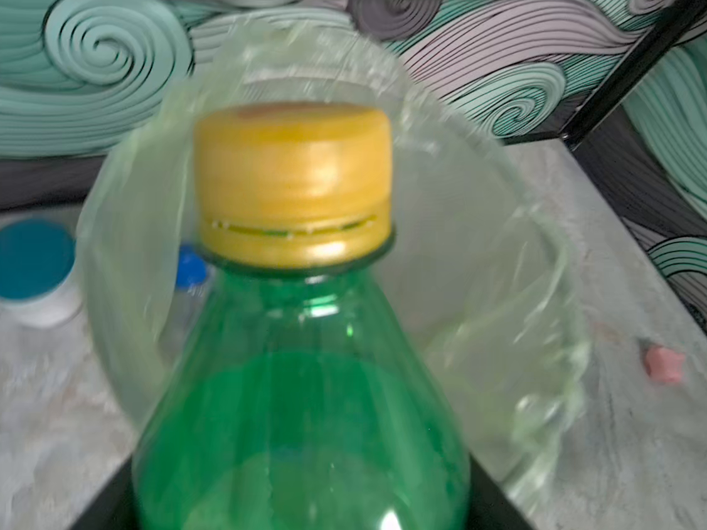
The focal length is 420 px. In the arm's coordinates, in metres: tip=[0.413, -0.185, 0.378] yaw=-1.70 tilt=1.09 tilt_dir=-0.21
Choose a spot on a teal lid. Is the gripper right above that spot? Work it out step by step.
Teal lid: at (24, 259)
Going straight down, the gripper lands at: (231, 519)
Offset right in the image ≈ -0.212 m
Offset up in the image ≈ 0.191 m
Image right, in the arm's axes = (cos(yaw), sin(yaw)) = (cos(-1.70), sin(-1.70)) = (-0.129, -0.992)
Image up, in the arm's axes = (-sin(yaw), cos(yaw)) = (0.992, -0.129)
Move = offset right × image right + offset up × image up = -0.212 × (-0.129, -0.992) + 0.191 × (0.992, -0.129) = (0.217, 0.186) m
Goal = tip + move = (0.413, -0.185) + (0.217, 0.186) = (0.630, 0.001) m
Length of the move = √(0.217² + 0.186²) = 0.286 m
Lined up (within 0.02 m)? 0.286 ≥ 0.02, so no
